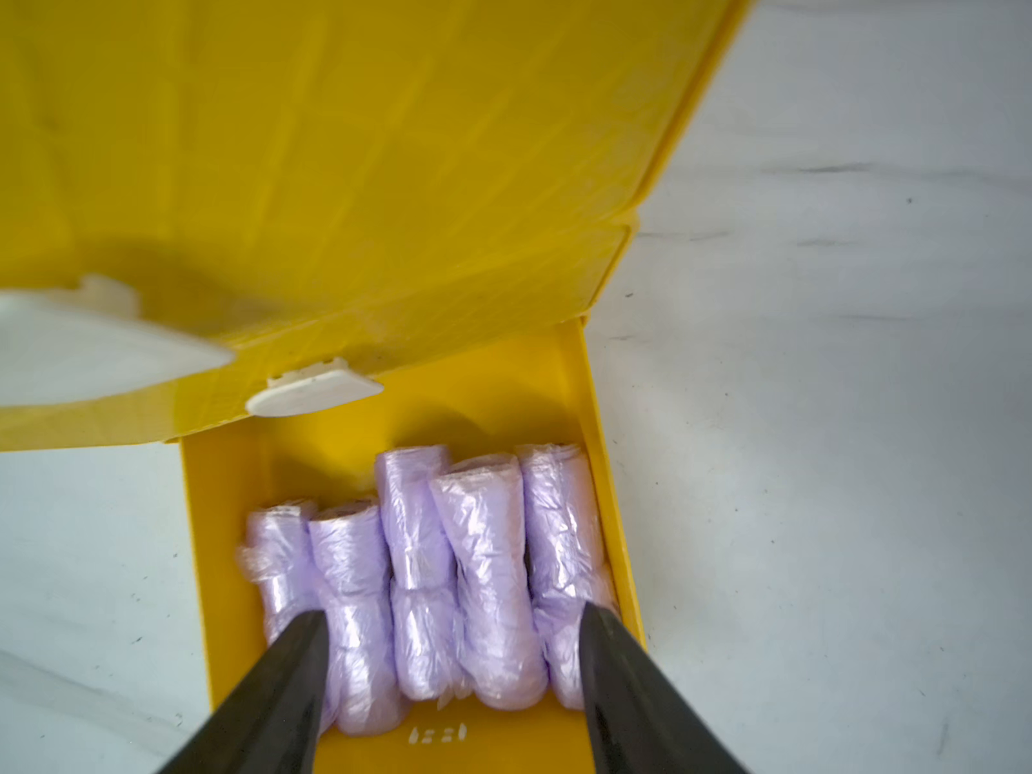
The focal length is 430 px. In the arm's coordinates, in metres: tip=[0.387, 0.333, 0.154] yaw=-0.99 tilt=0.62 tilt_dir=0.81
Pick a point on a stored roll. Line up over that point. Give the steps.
Stored roll: at (422, 555)
Where the gripper would land: (489, 545)
Gap right in the image: about -0.033 m
Gap up in the image: about -0.009 m
Image right, in the arm's axes = (cos(yaw), sin(yaw)) = (cos(-0.99), sin(-0.99)) = (0.549, -0.836)
Image up, in the arm's axes = (-sin(yaw), cos(yaw)) = (0.836, 0.549)
Move = gap right * image right + gap up * image up = -0.033 * (0.549, -0.836) + (-0.009) * (0.836, 0.549) = (-0.026, 0.023) m
Target = tip + move = (0.387, 0.333) + (-0.026, 0.023) = (0.361, 0.356) m
Distance to move = sqrt((-0.026)^2 + 0.023^2) = 0.035 m
Lined up to begin with (within 0.02 m)? 0.035 >= 0.02, so no
